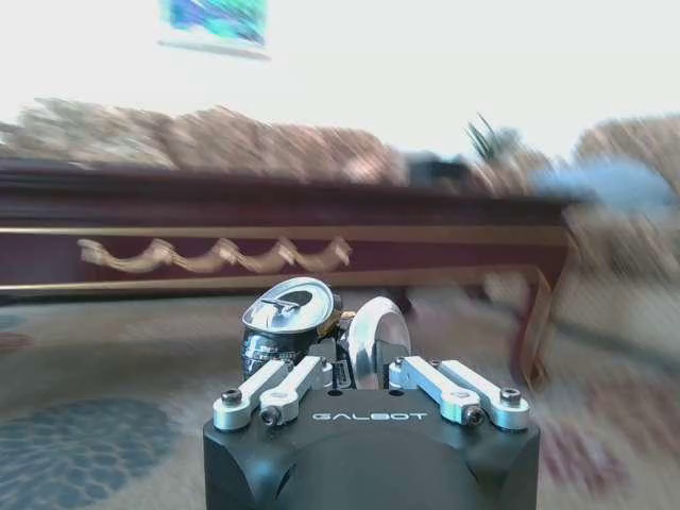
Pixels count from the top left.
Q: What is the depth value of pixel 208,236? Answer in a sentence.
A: The camera is separated from pixel 208,236 by 72.1 cm.
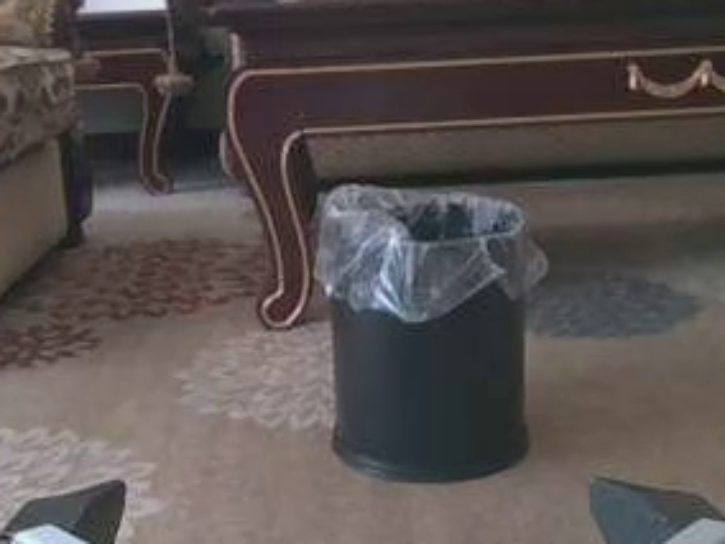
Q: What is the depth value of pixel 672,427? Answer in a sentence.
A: The camera is separated from pixel 672,427 by 120.1 cm.
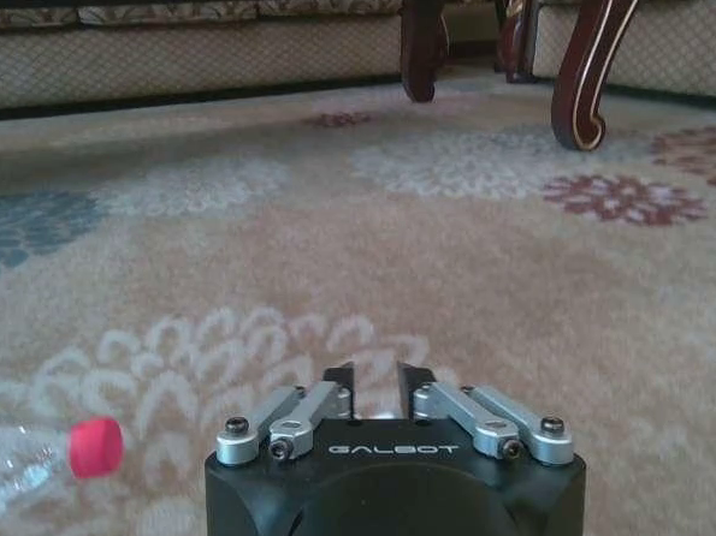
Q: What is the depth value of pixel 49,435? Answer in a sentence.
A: The camera is separated from pixel 49,435 by 31.8 cm.
